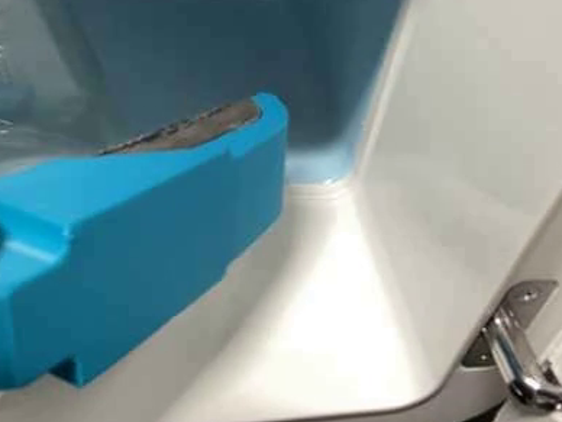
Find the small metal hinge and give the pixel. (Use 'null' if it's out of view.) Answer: x=520, y=360
